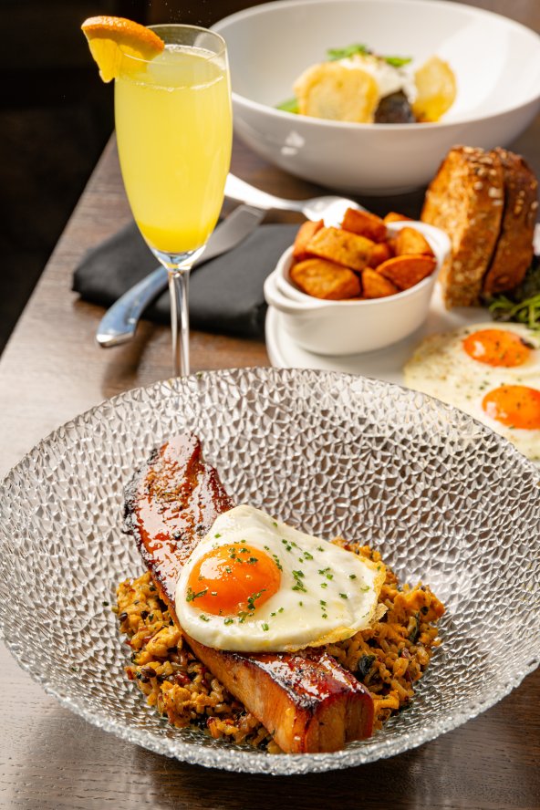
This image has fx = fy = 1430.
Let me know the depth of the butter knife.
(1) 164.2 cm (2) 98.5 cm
(2) 98.5 cm
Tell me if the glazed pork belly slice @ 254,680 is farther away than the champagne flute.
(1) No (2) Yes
(1) No
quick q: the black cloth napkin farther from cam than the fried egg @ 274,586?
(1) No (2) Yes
(2) Yes
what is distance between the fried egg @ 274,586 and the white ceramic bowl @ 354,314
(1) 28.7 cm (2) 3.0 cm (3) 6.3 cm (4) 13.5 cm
(1) 28.7 cm
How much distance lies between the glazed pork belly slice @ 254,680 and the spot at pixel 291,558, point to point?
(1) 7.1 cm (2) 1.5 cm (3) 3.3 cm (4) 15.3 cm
(1) 7.1 cm
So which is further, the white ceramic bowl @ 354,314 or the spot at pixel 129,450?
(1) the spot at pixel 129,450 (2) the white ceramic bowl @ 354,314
(2) the white ceramic bowl @ 354,314
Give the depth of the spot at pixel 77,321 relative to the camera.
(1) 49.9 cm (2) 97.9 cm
(2) 97.9 cm
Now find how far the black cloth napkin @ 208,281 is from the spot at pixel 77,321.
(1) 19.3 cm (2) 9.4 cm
(2) 9.4 cm
